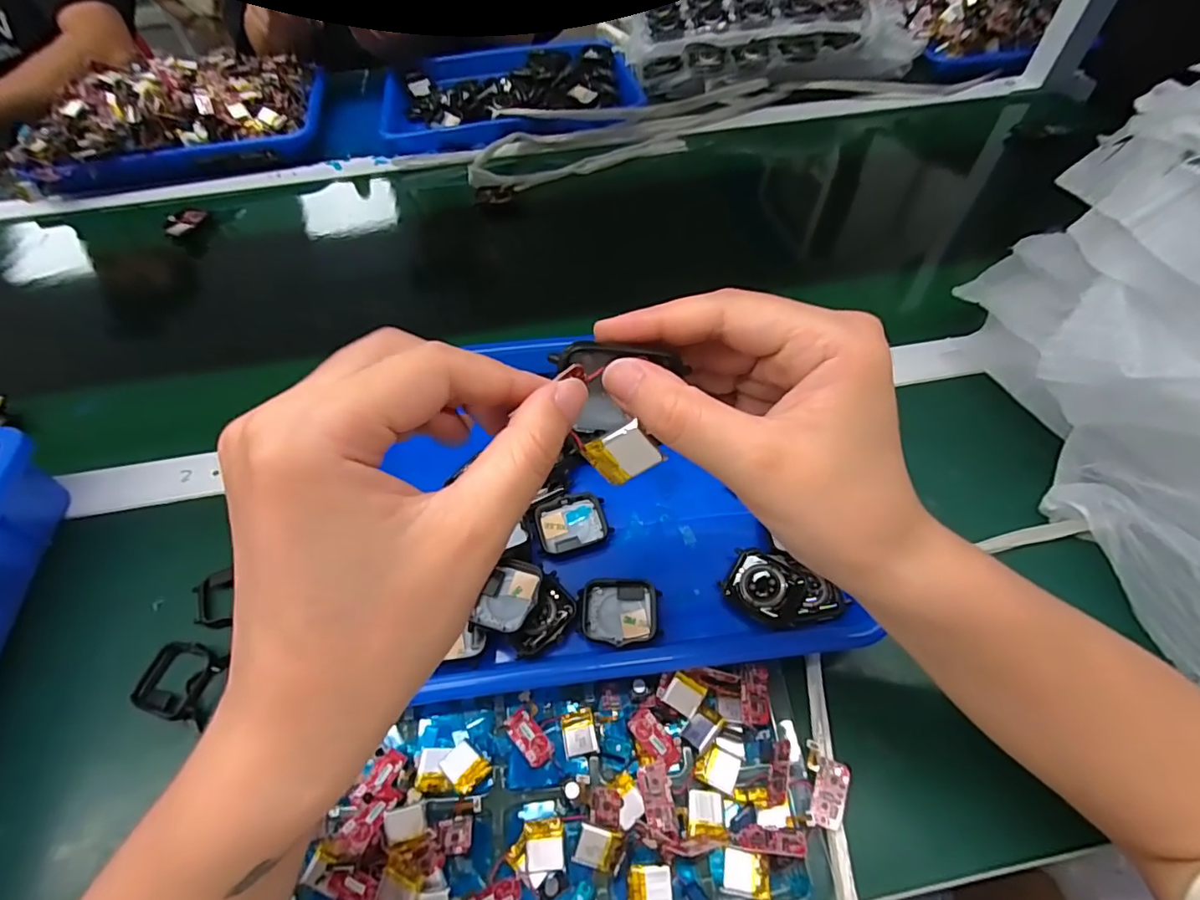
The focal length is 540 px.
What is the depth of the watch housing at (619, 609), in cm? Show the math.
Edge pixels: (580, 614), (658, 615)
Physical size ≈ 4.4 cm
Apparent size = √((658 − 580)² + (615 − 614)²) = 78 px
Distance from the camera = focal length × physical size / apparent size = 540 × 4.4 / 78 = 30.5 cm
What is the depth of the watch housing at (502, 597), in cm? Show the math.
Edge pixels: (524, 562), (494, 631)
Physical size ≈ 4.2 cm
Apparent size = √((524 − 494)² + (631 − 562)²) = 75 px
Distance from the camera = focal length × physical size / apparent size = 540 × 4.2 / 75 = 30.2 cm
